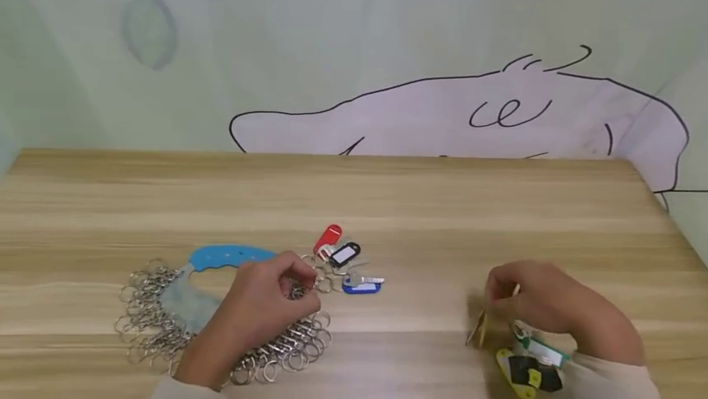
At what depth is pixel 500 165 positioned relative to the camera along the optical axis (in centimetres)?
67.9

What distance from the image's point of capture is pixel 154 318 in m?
0.454

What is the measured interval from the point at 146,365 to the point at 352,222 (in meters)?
0.310

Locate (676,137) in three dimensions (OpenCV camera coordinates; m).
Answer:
(0.471, -0.103, 0.626)

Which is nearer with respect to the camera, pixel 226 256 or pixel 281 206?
pixel 226 256

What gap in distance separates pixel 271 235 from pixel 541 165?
1.511ft

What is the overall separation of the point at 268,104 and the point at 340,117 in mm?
106

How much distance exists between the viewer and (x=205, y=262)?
19.70 inches

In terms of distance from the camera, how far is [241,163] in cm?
59.9

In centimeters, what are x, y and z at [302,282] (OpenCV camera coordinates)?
(-6.0, 10.6, 47.3)

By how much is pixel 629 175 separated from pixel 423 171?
1.114ft

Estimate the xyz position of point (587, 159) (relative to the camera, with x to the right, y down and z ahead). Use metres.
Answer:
(0.389, -0.077, 0.706)

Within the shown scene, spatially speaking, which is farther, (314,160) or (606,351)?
(314,160)

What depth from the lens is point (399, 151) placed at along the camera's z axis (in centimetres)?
65.7

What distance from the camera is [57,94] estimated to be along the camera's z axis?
18.95 inches

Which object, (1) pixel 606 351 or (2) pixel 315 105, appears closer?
(1) pixel 606 351

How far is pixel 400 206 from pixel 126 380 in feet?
1.332

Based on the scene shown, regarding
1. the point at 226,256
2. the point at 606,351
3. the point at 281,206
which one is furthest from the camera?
the point at 281,206

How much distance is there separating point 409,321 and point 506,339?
11.5cm

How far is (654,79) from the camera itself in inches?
22.79

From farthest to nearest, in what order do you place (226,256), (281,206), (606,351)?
(281,206)
(226,256)
(606,351)

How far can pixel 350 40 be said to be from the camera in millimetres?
448

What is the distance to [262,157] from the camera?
0.611m
